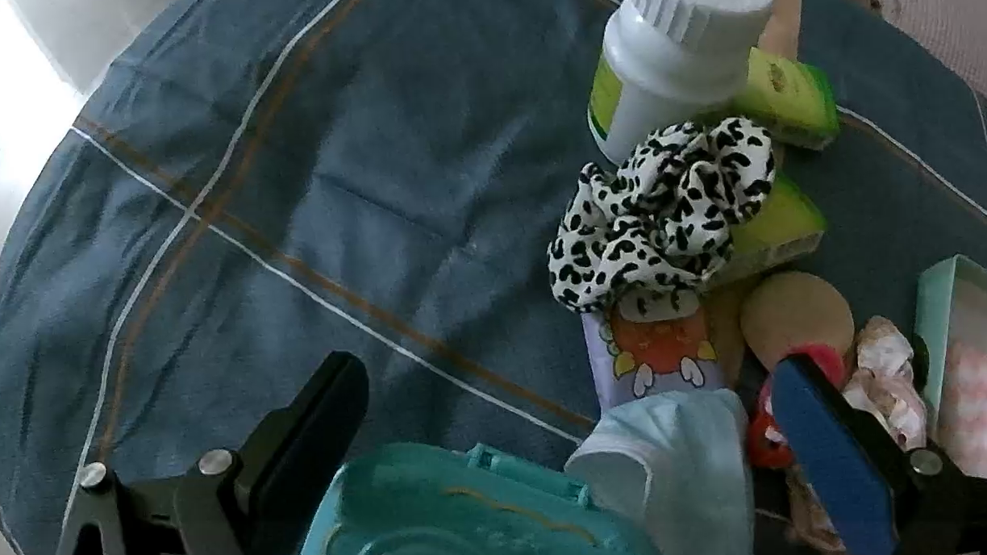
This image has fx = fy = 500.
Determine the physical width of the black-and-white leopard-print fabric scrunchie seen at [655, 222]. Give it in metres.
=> Just about 0.051 metres.
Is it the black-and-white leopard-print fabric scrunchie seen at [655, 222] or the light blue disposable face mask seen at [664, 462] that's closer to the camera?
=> The closer one is the light blue disposable face mask.
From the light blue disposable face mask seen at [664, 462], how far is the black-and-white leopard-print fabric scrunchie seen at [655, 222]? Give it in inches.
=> It's about 3.0 inches.
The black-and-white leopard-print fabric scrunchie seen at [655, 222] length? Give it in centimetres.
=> Looks like 7.7 centimetres.
